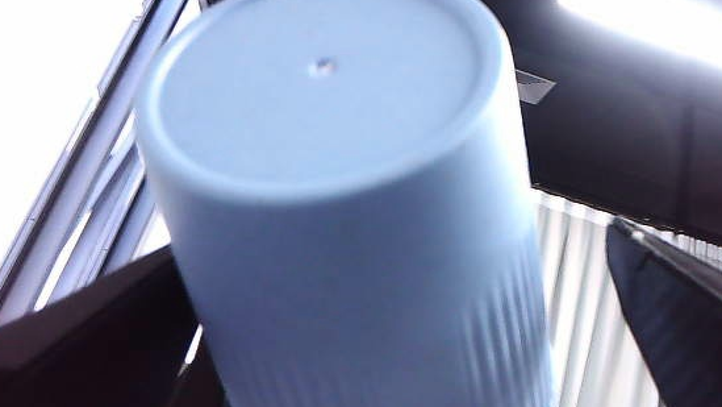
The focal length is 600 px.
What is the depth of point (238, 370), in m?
0.092
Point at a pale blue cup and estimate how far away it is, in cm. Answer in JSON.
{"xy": [330, 84], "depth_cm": 8.6}
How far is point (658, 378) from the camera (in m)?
0.100
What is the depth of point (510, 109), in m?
0.086
